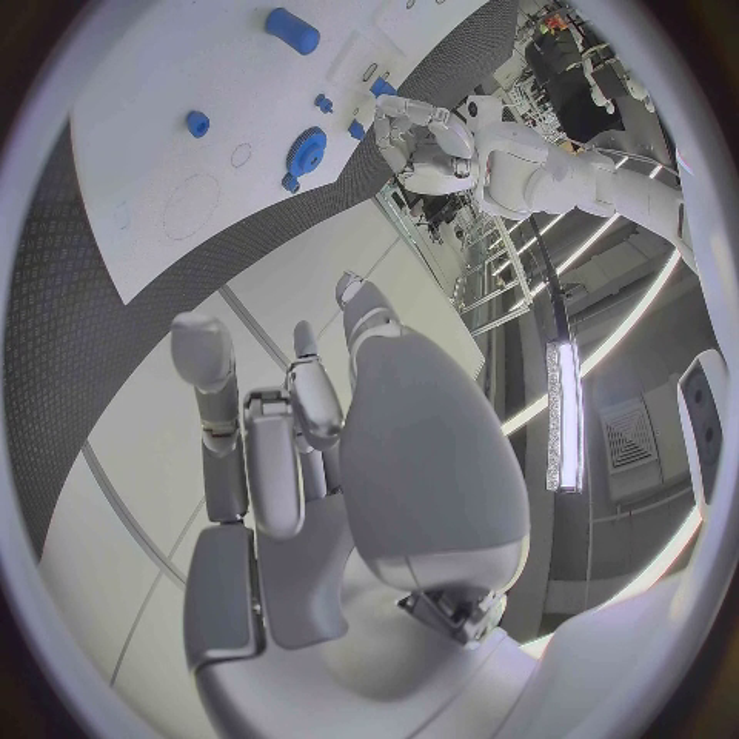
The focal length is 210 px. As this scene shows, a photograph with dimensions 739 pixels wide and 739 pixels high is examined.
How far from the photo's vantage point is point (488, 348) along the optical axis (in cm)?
270.8

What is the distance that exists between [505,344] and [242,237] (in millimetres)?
3466

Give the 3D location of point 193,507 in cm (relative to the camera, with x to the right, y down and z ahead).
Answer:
(-94.2, 61.3, 83.1)

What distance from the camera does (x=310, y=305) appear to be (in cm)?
97.4

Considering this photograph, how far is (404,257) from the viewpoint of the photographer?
1.296 metres

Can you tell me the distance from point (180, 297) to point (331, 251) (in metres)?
0.944

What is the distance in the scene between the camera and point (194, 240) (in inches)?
7.22

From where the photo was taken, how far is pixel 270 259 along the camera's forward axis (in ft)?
2.859

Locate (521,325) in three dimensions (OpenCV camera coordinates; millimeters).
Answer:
(2481, -554, 2685)

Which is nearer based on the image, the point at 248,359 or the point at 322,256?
the point at 248,359

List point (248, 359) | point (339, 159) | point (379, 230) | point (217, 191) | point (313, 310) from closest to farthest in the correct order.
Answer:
point (217, 191) < point (339, 159) < point (248, 359) < point (313, 310) < point (379, 230)

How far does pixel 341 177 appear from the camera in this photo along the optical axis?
387 mm

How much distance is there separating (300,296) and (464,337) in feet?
3.619

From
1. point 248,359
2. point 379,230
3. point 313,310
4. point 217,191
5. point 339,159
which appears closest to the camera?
point 217,191

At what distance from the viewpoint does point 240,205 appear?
21.2 centimetres

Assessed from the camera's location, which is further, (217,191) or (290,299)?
(290,299)

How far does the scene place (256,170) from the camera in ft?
0.598

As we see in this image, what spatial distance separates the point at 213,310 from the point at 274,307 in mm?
271

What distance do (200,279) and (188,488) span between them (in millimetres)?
1095

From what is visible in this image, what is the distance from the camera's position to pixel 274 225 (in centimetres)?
34.7

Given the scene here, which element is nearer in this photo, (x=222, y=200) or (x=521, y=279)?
(x=222, y=200)

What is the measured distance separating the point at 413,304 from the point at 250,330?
3.166 ft

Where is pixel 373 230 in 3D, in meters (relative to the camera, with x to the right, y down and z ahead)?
(0.068, -0.726, 1.237)
